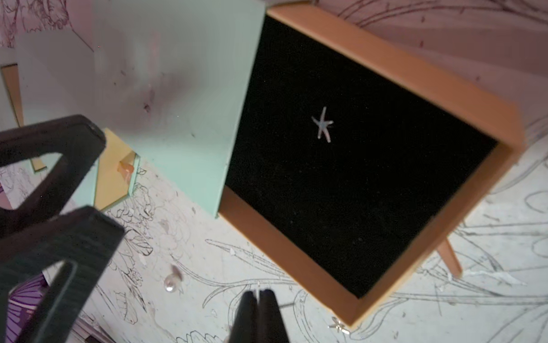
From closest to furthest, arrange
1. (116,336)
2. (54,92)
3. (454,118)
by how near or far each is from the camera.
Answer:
1. (454,118)
2. (54,92)
3. (116,336)

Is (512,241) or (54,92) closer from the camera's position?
(512,241)

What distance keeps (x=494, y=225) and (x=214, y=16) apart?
119mm

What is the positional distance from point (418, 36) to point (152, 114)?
4.39 inches

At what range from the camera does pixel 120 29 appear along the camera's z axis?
0.405ft

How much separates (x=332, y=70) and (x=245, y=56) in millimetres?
28

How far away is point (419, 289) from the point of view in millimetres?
143

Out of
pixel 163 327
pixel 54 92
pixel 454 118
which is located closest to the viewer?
pixel 454 118

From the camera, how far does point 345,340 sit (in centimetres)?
18.3

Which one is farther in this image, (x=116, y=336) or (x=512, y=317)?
(x=116, y=336)

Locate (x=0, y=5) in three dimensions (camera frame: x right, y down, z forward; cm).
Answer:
(-25.3, -14.2, 25.2)

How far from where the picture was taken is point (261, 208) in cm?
14.4

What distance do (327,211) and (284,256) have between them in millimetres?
29

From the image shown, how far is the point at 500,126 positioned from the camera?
0.249 ft

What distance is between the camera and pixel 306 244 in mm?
137

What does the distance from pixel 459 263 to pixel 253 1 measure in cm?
11.9

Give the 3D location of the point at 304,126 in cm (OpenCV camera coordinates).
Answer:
(1.1, -1.6, 11.1)

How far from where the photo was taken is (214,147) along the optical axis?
0.12 meters

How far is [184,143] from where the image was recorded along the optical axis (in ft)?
0.43

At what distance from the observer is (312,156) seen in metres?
0.12

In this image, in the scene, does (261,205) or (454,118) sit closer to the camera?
(454,118)

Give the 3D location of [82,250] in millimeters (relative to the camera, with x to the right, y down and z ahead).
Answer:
(-53, 20, 85)

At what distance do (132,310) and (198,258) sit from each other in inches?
7.36
